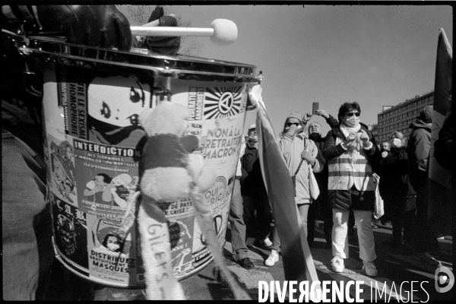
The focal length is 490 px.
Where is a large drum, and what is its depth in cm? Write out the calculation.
Pixel: (117, 146)
Edges: (108, 285), (147, 50)
Apparent size = sqrt((147 - 108)^2 + (285 - 50)^2) = 238 px
Real size: about 37.3 cm
Depth = focal length * real size / apparent size = 490 * 37.3 / 238 = 76.8 cm
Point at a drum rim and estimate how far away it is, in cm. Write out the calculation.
Pixel: (136, 53)
Edges: (22, 46), (254, 69)
Apparent size = sqrt((254 - 22)^2 + (69 - 46)^2) = 233 px
Real size: about 35.3 cm
Depth = focal length * real size / apparent size = 490 * 35.3 / 233 = 74.2 cm
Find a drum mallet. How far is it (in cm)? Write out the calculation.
Pixel: (213, 32)
Edges: (131, 30), (236, 32)
Apparent size = sqrt((236 - 131)^2 + (32 - 30)^2) = 105 px
Real size: about 19.2 cm
Depth = focal length * real size / apparent size = 490 * 19.2 / 105 = 89.6 cm
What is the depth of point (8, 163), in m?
0.853
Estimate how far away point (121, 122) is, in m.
0.756
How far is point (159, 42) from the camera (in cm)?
104.3
